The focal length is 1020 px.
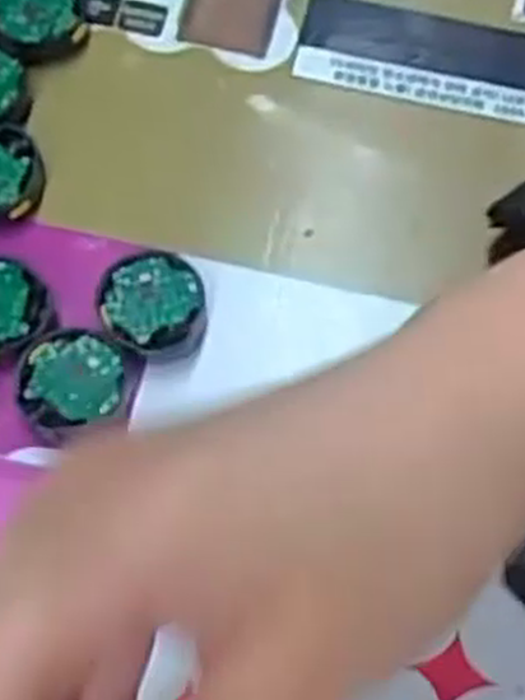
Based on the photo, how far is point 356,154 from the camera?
12.53 inches

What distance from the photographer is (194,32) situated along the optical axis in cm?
34.1

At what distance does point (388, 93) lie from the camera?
1.077 feet

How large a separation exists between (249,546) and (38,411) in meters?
0.144

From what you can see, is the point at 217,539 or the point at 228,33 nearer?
the point at 217,539

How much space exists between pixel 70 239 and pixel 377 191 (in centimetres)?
9.2

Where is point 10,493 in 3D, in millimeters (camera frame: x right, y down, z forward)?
(-67, 39, 274)

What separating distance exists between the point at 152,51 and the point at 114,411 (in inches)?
4.91

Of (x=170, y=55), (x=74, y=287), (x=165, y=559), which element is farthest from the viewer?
(x=170, y=55)

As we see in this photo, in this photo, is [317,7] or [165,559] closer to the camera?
[165,559]

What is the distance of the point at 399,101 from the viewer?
32.7 cm

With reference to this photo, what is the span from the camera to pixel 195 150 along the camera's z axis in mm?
319

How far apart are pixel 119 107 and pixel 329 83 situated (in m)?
0.065

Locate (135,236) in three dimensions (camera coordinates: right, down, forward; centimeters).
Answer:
(-3.7, -3.3, 31.2)

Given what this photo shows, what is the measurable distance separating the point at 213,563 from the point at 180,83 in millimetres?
220

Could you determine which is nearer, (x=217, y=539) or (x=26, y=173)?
(x=217, y=539)

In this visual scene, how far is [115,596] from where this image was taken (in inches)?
5.49

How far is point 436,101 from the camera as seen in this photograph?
0.327m

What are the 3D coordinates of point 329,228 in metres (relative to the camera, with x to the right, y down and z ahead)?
(0.020, -0.035, 0.306)

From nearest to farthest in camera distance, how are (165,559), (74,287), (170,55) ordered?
(165,559), (74,287), (170,55)

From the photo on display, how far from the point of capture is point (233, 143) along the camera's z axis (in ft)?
1.058

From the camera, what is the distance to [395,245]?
0.304 meters
